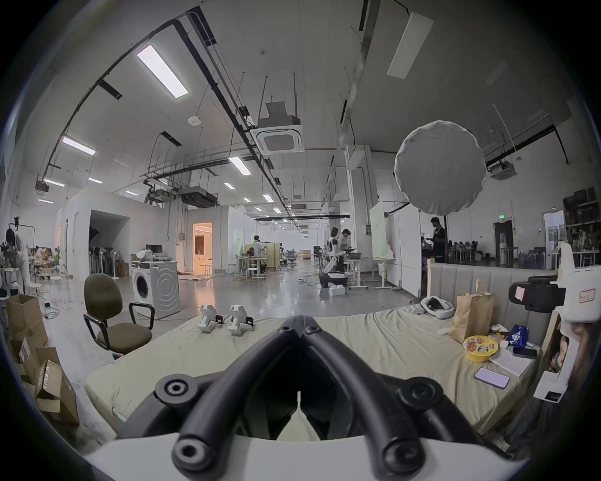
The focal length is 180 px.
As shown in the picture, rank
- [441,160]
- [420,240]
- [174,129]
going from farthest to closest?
[174,129] > [420,240] > [441,160]

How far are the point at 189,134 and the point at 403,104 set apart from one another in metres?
7.258

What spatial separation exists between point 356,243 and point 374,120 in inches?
173.66

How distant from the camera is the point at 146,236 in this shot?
5.540 meters

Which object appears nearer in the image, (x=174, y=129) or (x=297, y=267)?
(x=174, y=129)

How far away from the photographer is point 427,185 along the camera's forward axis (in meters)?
1.205

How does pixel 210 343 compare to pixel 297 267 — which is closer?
pixel 210 343

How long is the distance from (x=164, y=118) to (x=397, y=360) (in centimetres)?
728.2

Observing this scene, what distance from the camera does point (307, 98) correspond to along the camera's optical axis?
4.126 meters

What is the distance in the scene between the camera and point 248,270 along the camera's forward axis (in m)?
5.865

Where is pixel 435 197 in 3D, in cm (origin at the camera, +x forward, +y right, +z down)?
(122.5, 117.5, -37.9)

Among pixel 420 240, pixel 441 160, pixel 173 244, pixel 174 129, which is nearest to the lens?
pixel 441 160

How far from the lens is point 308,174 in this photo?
863.7cm

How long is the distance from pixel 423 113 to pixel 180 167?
384.63 inches

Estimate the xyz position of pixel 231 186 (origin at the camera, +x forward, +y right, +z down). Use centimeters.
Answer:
(827.0, -345.7, -274.7)

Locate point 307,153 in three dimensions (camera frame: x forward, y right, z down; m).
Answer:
(7.136, 0.319, -3.799)

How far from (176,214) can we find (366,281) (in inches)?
315.31

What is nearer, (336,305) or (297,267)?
(336,305)

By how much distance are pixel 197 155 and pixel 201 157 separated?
0.945ft

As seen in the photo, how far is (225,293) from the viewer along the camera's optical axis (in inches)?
160.02

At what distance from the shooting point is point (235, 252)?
7.578 metres

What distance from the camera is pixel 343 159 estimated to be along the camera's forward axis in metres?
7.191

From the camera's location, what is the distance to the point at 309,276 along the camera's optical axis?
6.127m
